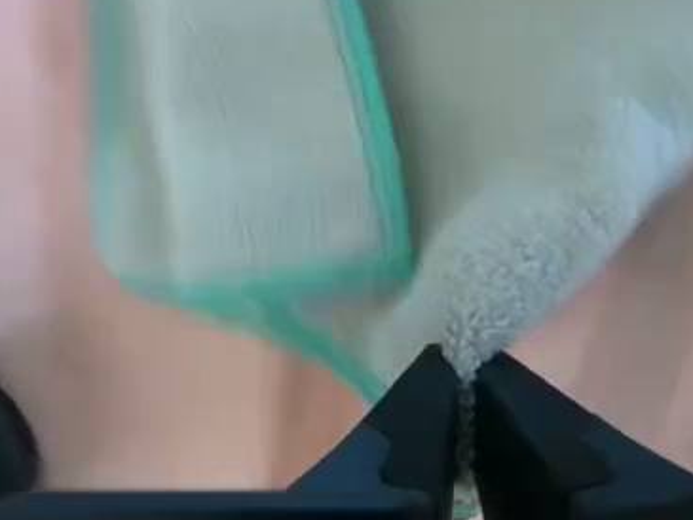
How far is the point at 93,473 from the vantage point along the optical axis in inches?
9.76

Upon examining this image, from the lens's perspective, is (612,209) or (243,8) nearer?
(612,209)

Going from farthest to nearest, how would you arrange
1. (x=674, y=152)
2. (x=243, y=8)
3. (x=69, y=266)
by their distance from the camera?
(x=69, y=266)
(x=243, y=8)
(x=674, y=152)

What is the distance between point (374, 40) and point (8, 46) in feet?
0.396

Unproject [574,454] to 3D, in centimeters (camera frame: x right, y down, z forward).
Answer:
(2.4, 2.1, 6.3)

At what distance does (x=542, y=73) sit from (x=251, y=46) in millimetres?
70

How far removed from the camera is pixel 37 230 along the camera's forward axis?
0.704 ft

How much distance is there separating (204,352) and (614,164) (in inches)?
5.28

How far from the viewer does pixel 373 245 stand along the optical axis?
152mm

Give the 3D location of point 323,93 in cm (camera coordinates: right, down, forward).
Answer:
(-0.5, -3.9, 14.7)

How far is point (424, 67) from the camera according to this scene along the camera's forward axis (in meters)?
0.135

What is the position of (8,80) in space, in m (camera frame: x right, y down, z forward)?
(-0.103, -0.055, 0.197)

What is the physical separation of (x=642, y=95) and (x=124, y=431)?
0.663ft

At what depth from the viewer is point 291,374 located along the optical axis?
0.600ft

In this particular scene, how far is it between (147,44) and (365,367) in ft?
0.335

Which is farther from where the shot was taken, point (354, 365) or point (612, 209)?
point (354, 365)

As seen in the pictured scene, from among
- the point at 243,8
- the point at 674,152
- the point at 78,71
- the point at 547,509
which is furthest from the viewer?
the point at 78,71

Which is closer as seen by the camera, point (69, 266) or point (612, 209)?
point (612, 209)

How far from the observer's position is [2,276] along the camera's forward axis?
0.758ft

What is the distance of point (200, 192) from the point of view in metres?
0.171

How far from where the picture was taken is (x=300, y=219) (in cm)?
15.9

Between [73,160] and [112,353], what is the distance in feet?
0.219

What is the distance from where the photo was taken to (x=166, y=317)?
0.199 meters
